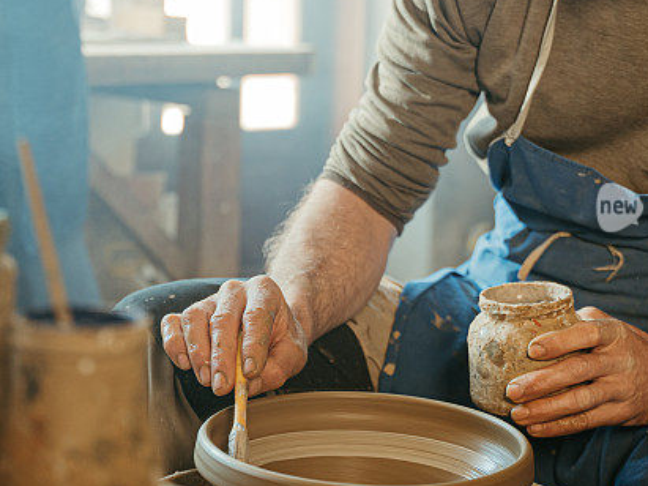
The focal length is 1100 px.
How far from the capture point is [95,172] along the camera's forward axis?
11.4ft

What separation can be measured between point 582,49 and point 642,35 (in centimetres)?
9

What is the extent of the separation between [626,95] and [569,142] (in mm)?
117

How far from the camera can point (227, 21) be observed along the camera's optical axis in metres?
4.54

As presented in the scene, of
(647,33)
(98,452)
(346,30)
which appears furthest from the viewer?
(346,30)

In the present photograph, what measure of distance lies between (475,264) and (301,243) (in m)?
0.35

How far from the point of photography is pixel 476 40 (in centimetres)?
180

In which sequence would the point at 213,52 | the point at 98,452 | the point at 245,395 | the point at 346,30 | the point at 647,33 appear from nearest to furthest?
1. the point at 98,452
2. the point at 245,395
3. the point at 647,33
4. the point at 213,52
5. the point at 346,30

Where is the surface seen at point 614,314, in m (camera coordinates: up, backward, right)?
(-0.11, -1.72, 0.45)

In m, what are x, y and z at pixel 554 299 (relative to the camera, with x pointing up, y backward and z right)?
(-0.07, -1.43, 0.30)

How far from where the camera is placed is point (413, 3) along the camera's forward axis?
6.07 ft

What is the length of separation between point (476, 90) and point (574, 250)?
325 millimetres

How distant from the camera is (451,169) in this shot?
4.24 metres

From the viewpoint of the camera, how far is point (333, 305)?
1670 millimetres

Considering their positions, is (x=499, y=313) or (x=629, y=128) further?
(x=629, y=128)

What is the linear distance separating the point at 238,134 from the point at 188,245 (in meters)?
0.40

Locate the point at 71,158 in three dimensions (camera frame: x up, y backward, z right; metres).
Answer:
(0.21, -2.80, -0.64)

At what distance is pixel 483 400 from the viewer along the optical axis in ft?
4.67

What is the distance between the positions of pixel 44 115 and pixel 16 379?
6.82ft

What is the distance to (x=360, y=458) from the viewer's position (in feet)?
4.43

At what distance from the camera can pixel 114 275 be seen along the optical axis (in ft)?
13.3

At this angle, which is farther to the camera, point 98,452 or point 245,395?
point 245,395
